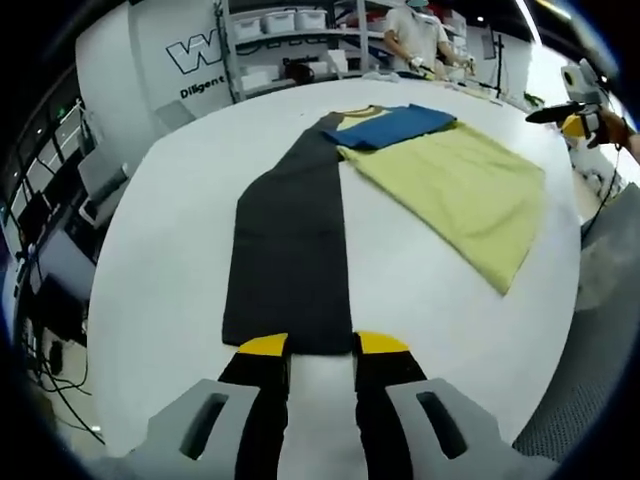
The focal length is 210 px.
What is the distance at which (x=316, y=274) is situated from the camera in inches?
6.32

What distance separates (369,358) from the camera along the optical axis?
8.0 cm

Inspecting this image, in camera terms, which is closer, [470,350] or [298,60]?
[470,350]

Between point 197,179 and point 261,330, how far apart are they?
0.28 meters

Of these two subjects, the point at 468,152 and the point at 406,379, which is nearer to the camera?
the point at 406,379

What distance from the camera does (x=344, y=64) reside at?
72.75 inches

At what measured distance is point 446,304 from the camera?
13.1 cm

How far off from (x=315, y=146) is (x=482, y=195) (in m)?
0.24

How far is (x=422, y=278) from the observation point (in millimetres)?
147

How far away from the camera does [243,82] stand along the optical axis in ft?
4.79

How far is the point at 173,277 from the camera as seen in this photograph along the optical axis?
169 millimetres

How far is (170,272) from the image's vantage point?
0.17 metres

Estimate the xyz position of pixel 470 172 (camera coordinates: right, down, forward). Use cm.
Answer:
(20.4, -9.4, 23.4)

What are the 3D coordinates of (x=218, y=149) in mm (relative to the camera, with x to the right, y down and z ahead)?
(-218, -186, 370)

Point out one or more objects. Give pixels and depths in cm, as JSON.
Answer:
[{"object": "dark sleeve", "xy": [290, 260], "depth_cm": 17.1}, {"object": "white table", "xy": [160, 230], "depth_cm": 22.1}]

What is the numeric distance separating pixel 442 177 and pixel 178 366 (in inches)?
13.16

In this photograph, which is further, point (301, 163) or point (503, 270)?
point (301, 163)

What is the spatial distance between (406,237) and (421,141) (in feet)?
0.72
